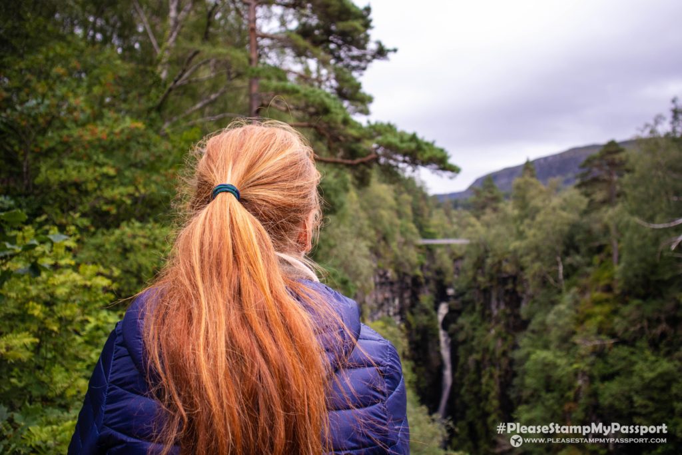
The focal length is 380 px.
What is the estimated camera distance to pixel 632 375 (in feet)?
43.7

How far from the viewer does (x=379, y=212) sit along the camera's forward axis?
29.4 metres

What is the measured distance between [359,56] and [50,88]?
5.65 meters

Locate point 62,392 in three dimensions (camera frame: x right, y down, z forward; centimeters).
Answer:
(-181, 107, 248)

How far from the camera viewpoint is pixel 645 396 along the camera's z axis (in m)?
12.3

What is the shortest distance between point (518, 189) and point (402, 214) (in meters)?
14.5

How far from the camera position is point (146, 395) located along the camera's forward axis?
974mm

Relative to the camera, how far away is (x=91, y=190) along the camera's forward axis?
4820mm

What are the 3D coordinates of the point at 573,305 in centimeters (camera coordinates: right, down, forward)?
(1139, 382, 1870)

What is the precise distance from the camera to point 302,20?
777cm

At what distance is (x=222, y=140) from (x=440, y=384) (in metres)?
37.4

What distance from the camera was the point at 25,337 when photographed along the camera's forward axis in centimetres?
218

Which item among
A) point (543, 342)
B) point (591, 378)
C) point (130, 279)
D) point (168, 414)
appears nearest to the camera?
point (168, 414)

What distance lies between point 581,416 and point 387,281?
18478 mm

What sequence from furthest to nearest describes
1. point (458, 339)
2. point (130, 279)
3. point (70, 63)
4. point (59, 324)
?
point (458, 339) > point (70, 63) > point (130, 279) > point (59, 324)

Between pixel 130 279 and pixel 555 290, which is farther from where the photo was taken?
pixel 555 290

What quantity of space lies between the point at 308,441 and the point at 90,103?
256 inches

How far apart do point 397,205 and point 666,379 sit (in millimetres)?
28812

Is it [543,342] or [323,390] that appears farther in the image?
[543,342]

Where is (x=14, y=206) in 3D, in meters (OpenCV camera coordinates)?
(-2.95, -0.19, 3.44)

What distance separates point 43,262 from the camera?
80.9 inches

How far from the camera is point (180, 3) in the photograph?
31.4 feet

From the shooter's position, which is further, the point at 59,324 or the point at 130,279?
the point at 130,279
